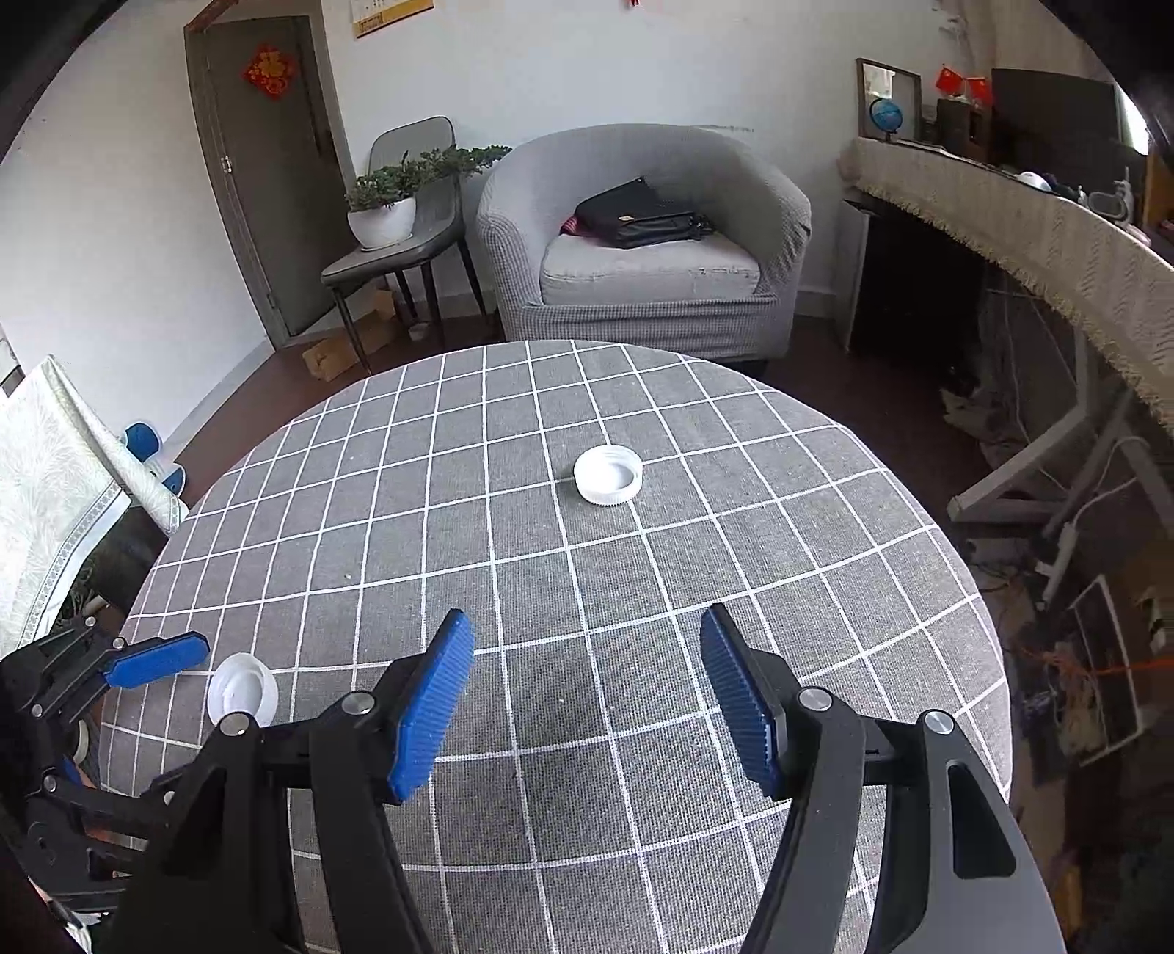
### What's the depth of the smaller lid in this frame?
20.9 cm.

### The smaller lid: how wide?
3.2 cm.

### Say how far the grey armchair located at (649, 277) is from the potted plant located at (386, 213).
83.3 cm.

